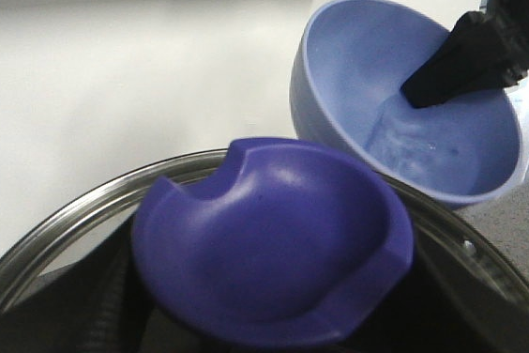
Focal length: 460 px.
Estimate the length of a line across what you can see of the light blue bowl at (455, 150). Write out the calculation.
True size ≈ 14.9 cm
Edge pixels: (299, 48), (521, 148)
Size in the image = sqrt((521 - 299)^2 + (148 - 48)^2) = 243 px
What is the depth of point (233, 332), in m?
0.08
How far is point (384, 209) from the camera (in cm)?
10.5
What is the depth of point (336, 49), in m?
0.33
